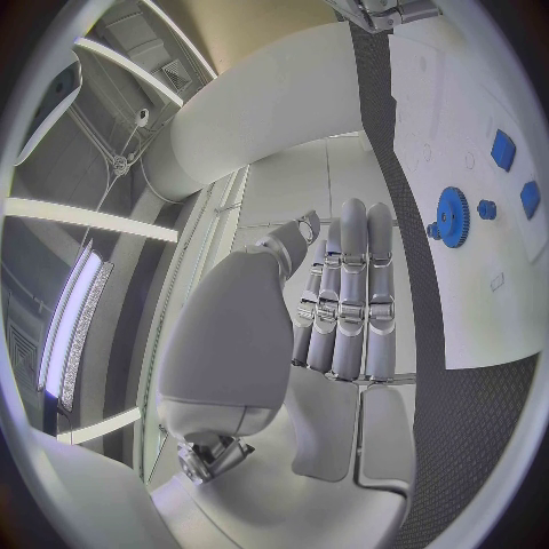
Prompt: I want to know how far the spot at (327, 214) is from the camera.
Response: It's 43.2 inches away.

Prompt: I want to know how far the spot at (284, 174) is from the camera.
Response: It's 55.1 inches away.

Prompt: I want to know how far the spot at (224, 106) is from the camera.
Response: It's 33.4 inches away.

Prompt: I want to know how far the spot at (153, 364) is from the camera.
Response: It's 47.5 inches away.

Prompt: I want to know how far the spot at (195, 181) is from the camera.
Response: It's 54.5 inches away.

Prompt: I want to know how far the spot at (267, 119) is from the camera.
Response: It's 36.1 inches away.

